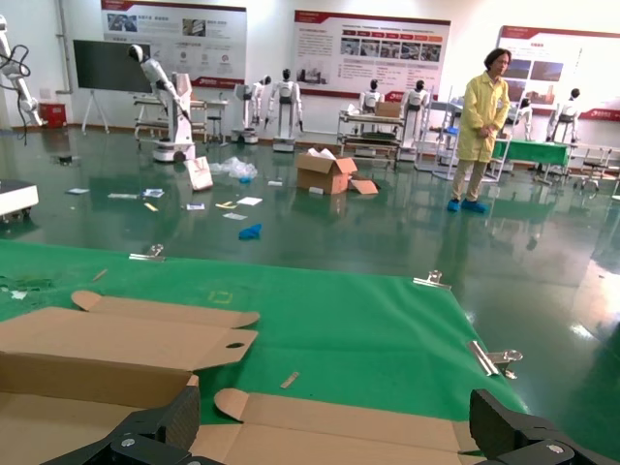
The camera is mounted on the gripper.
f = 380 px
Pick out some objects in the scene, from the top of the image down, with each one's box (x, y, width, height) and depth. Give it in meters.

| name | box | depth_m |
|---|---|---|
| wall poster | [101, 0, 146, 89] | 6.261 |
| wall poster | [294, 11, 156, 91] | 6.120 |
| humanoid robot | [0, 16, 44, 206] | 2.826 |
| wall poster | [498, 26, 122, 95] | 5.495 |
| black display screen | [74, 40, 77, 53] | 6.137 |
| humanoid robot | [128, 45, 68, 118] | 5.093 |
| humanoid robot | [265, 69, 38, 83] | 6.318 |
| humanoid robot | [232, 76, 39, 68] | 6.352 |
| humanoid robot | [401, 79, 28, 67] | 6.001 |
| humanoid robot | [354, 79, 31, 55] | 6.205 |
| humanoid robot | [546, 88, 34, 55] | 5.474 |
| humanoid robot | [516, 98, 17, 43] | 5.650 |
| brown cardboard box | [375, 102, 26, 16] | 6.157 |
| red box | [39, 104, 28, 24] | 6.204 |
| brown cardboard box | [295, 153, 61, 42] | 4.253 |
| clear plastic bag | [209, 157, 49, 22] | 4.972 |
| brown cardboard box | [0, 292, 258, 173] | 0.423 |
| brown cardboard box | [192, 389, 291, 76] | 0.409 |

